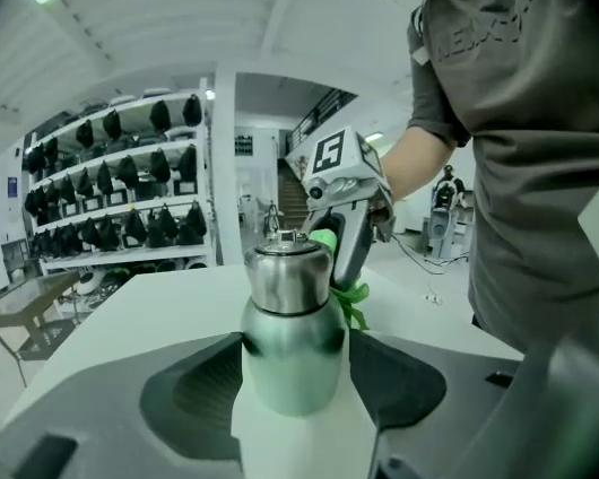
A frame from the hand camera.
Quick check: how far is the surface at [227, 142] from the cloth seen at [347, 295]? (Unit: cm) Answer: Best guess: 197.6 centimeters.
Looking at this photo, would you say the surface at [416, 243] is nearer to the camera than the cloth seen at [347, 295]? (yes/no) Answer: No.
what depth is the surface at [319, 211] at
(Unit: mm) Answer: I'd estimate 229 millimeters.
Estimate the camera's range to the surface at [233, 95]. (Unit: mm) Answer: I'd say 1518 millimeters.
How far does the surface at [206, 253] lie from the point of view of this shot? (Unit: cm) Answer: Depth: 127.4 centimeters.
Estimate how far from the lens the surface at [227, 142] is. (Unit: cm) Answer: 160.2 centimeters, roughly.
